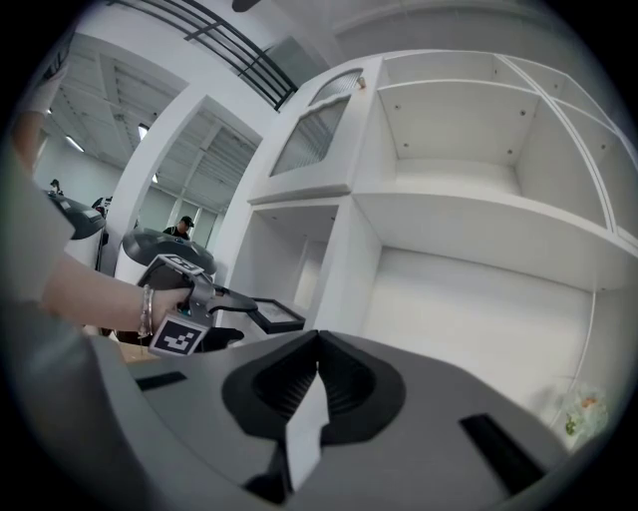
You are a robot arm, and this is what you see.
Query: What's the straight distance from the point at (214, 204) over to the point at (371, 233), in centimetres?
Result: 558.5
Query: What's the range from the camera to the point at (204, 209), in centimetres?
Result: 470.7
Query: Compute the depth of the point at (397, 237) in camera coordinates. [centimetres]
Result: 29.0
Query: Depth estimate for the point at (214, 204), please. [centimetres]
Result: 420.7
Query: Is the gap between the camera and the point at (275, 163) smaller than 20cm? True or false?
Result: False.
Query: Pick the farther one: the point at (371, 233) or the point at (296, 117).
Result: point at (296, 117)
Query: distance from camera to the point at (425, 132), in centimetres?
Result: 28.2
